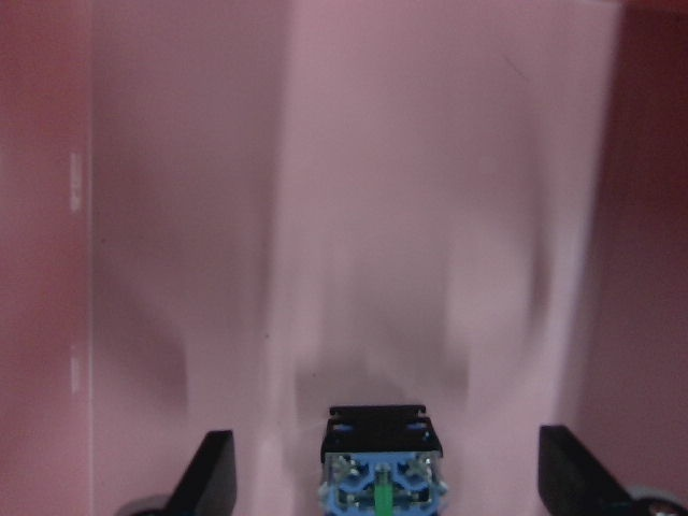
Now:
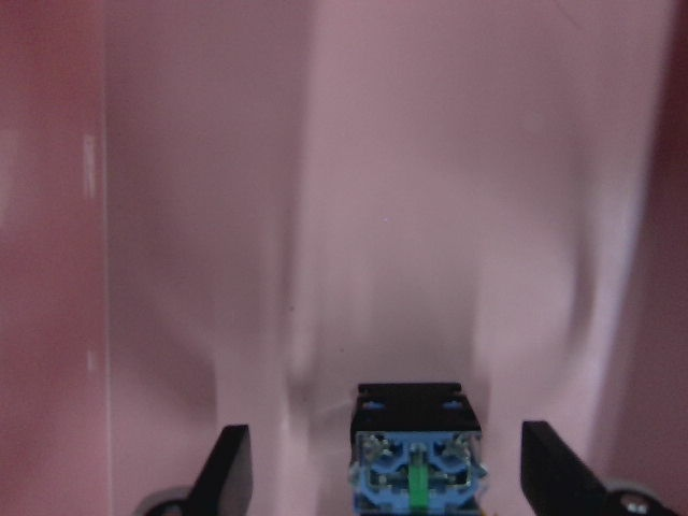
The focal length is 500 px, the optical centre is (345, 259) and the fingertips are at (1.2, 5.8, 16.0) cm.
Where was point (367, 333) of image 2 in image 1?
[337, 357]
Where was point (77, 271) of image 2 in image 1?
[62, 281]
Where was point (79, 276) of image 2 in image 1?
[63, 286]
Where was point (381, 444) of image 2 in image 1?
[348, 464]
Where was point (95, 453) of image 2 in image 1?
[76, 455]
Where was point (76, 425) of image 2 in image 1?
[59, 427]
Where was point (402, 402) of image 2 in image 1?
[369, 424]
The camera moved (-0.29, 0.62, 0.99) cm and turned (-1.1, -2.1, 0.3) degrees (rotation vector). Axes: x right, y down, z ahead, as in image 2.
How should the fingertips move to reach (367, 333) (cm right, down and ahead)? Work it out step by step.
In image 1: (337, 357)
Lens distortion: small
Without the rotation = (337, 357) rotated by (1.1, 2.1, -0.3) degrees = (356, 347)
Parallax in y = 347 − 333 = 14 px
Pixels from centre = 347 − 259 = 88 px
Depth = (focal length × move down − pixels from centre × move ahead) / parallax = (500 × 0.62 − 88 × 0.99) / 14 = (310 − 87.12) / 14 = 222.88 / 14 = 15.9 cm
Right of the camera = (x − centre x) × depth / focal length = (367 − 345) × 15.9 / 500 = 0.7 cm
Down from the camera = (y − centre y) × depth / focal length = (333 − 259) × 15.9 / 500 = 2.4 cm
From the fingertips = (right, down, depth) − fingertips = (0.7, 2.4, 15.9) − (1.2, 5.8, 16.0) = (-0.5, -3.4, -0.1) cm
Between the fingers? no
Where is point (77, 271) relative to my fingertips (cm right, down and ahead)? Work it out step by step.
In image 1: (62, 281)
Lens distortion: small
Without the rotation = (62, 281) rotated by (1.1, 2.1, -0.3) degrees = (86, 272)
Parallax in x = 86 − 77 = 9 px, too small to triangulate
Depth by eye ≈ 14.2 cm
Right of the camera = (x − centre x) × depth / focal length = (77 − 345) × 14.2 / 500 = -7.6 cm
Down from the camera = (y − centre y) × depth / focal length = (271 − 259) × 14.2 / 500 = 0.3 cm
From the fingertips = (right, down, depth) − fingertips = (-7.6, 0.3, 14.2) − (1.2, 5.8, 16.0) = (-8.8, -5.5, -1.8) cm
Between the fingers? no
